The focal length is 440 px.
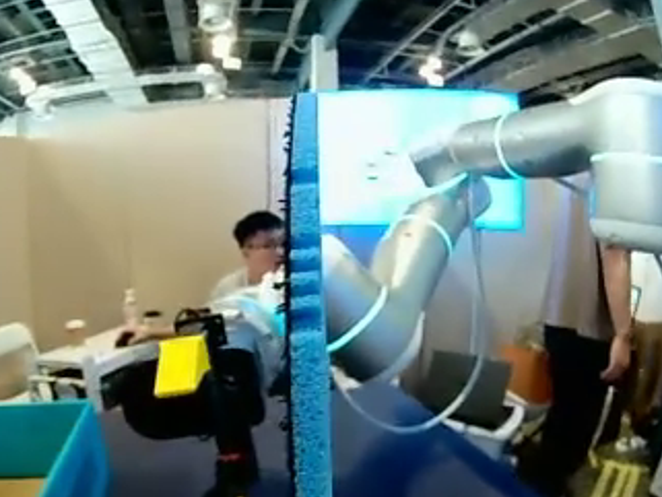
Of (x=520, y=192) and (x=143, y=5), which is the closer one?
(x=520, y=192)

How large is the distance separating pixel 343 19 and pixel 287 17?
107.7 centimetres

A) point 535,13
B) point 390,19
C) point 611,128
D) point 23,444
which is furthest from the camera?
point 390,19

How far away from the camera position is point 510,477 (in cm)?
58.4

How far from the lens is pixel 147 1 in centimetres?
466.5

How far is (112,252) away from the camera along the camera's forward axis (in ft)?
7.32

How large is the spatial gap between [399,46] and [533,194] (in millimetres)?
4608

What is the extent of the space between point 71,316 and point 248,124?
4.875ft

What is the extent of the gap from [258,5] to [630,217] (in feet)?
19.61

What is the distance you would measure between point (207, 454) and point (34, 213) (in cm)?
225.9

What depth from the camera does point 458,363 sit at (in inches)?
61.25

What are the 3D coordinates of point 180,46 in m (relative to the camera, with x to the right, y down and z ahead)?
(-2.095, -3.044, 5.620)

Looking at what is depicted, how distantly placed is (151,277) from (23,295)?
2.950 ft

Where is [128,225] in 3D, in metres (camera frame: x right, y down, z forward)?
(-1.103, -0.166, 2.235)

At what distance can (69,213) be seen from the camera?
2.21 meters

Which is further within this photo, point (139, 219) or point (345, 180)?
point (139, 219)

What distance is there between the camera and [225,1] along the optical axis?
4625 mm

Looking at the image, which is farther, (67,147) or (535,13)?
(535,13)

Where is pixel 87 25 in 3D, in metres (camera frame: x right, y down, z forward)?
(-2.800, -2.867, 4.177)

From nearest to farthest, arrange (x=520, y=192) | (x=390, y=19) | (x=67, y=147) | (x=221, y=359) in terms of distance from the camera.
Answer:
(x=221, y=359)
(x=520, y=192)
(x=67, y=147)
(x=390, y=19)

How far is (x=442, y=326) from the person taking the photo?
2.20 meters

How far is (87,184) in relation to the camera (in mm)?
2212

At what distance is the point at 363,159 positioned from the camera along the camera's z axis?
78.55 inches
